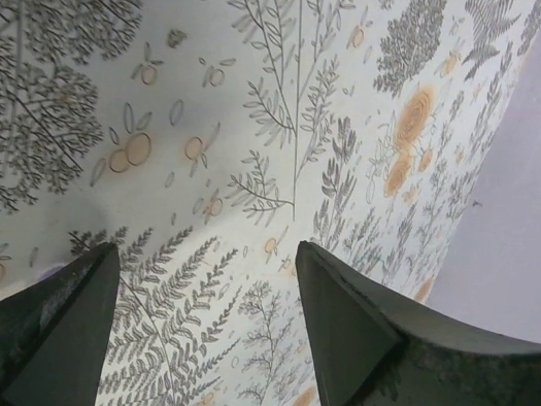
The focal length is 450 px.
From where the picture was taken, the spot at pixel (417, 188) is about 355 millimeters away.
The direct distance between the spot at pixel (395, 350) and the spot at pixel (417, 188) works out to 298 millimeters.
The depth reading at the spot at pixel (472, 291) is 554 millimeters.
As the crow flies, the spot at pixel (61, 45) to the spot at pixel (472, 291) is 549 millimeters.
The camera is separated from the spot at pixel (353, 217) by 295 millimeters.
